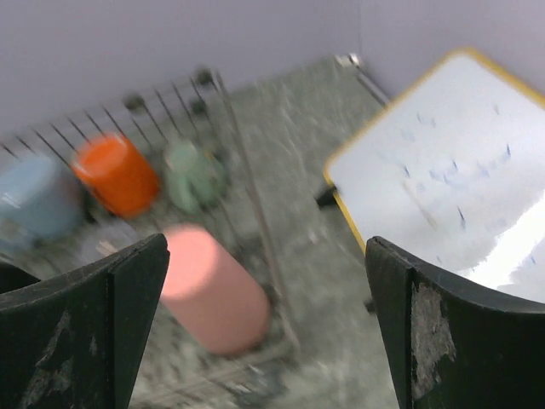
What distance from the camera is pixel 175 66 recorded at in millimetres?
585

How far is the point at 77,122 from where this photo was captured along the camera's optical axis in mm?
602

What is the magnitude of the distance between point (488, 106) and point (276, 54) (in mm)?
414

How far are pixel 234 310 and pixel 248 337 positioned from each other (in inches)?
2.14

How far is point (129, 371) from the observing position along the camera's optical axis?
0.355 ft

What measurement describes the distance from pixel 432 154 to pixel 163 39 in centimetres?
45.9

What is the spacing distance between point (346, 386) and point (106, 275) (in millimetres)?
285

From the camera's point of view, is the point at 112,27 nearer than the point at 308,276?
No

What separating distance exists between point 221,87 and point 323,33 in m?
0.216

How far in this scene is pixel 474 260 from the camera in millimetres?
284

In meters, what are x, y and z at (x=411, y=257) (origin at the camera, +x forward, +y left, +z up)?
(0.114, -0.046, -0.019)

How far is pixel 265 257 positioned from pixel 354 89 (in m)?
0.352

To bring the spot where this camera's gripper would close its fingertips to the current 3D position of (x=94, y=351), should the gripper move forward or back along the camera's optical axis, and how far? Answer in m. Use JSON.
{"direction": "back", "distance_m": 0.063}

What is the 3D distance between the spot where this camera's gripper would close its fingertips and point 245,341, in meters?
0.213

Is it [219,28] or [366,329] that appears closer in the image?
[366,329]

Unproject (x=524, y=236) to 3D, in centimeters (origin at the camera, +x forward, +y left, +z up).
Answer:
(26.6, -19.7, -2.8)

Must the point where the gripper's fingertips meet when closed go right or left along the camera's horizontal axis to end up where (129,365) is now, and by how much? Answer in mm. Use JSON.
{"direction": "left", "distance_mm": 46}

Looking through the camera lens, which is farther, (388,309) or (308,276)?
(308,276)

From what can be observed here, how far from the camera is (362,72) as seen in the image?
2.068ft

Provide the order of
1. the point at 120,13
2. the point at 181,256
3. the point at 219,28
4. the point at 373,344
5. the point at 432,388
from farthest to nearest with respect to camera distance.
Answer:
the point at 219,28 → the point at 120,13 → the point at 373,344 → the point at 181,256 → the point at 432,388

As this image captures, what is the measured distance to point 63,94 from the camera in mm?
561

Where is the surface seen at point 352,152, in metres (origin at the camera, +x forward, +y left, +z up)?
(0.414, -0.091, 0.062)

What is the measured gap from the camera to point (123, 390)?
104 mm

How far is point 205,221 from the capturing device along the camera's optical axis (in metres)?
0.464

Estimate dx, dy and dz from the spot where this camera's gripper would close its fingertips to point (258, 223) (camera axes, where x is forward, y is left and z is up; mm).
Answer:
(294, 24, -12)

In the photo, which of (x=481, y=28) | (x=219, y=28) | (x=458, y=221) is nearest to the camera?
(x=458, y=221)

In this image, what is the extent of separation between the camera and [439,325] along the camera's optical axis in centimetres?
8.6
